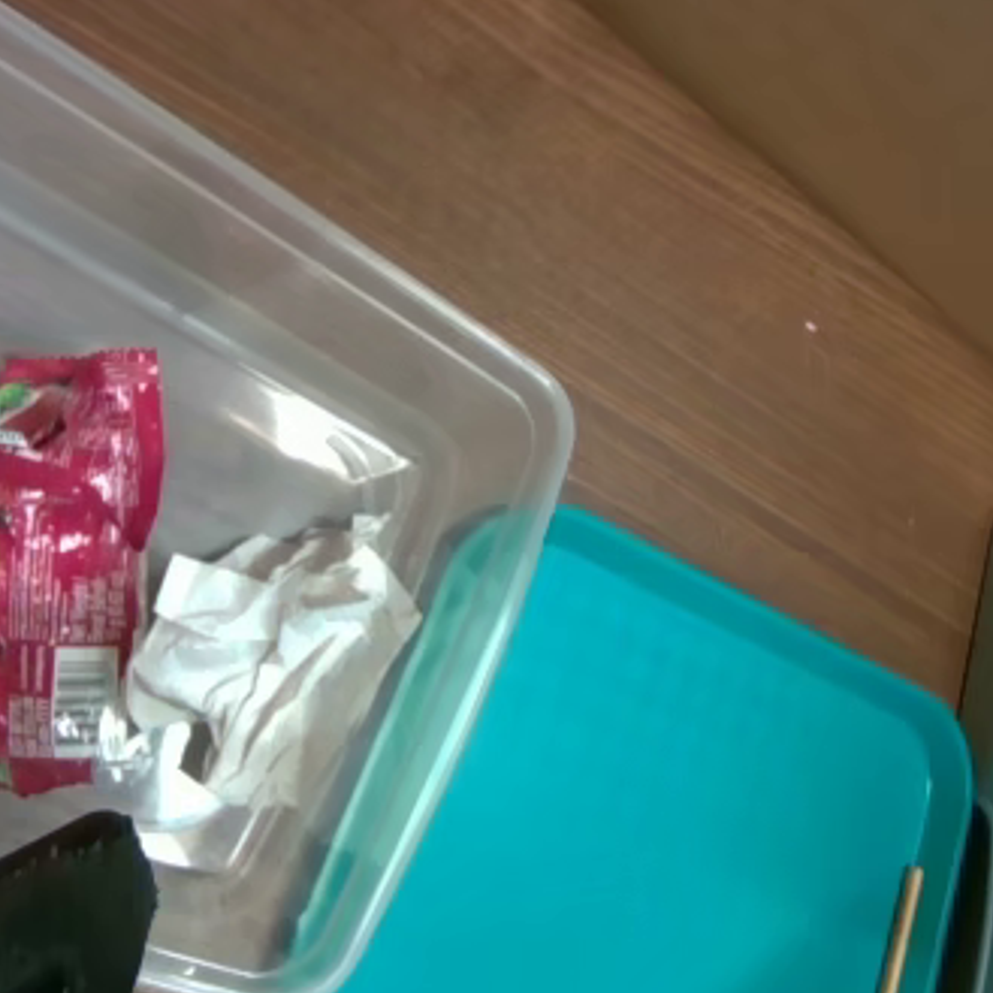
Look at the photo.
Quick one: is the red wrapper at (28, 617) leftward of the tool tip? Yes
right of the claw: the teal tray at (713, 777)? Yes
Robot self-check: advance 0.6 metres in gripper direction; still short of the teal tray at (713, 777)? No
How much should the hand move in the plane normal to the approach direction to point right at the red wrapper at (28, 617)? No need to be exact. Left by 17 centimetres, then down by 8 centimetres
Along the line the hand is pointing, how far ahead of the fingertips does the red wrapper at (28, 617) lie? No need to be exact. 17 centimetres
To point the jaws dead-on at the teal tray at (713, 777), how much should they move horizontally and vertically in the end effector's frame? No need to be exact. Right by 4 centimetres, then down by 22 centimetres
